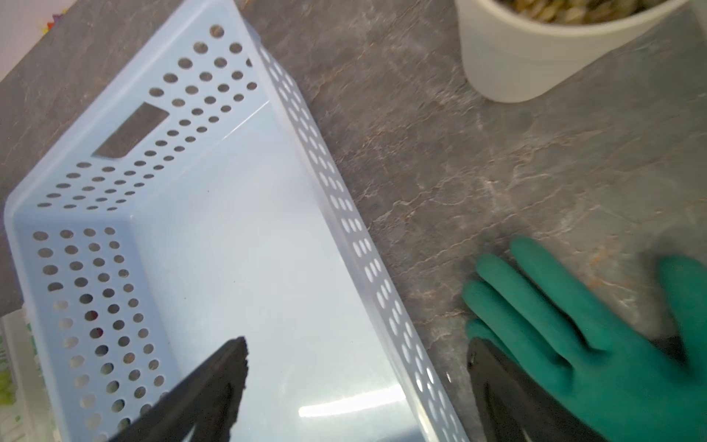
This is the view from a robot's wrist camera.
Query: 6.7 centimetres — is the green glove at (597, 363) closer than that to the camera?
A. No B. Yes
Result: A
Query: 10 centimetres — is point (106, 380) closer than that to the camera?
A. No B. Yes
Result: A
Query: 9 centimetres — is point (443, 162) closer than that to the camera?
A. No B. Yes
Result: A
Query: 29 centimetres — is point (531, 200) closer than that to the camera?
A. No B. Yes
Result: B
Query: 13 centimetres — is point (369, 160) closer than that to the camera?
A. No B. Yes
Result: A
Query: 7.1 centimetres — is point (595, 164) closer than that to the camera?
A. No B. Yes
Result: A
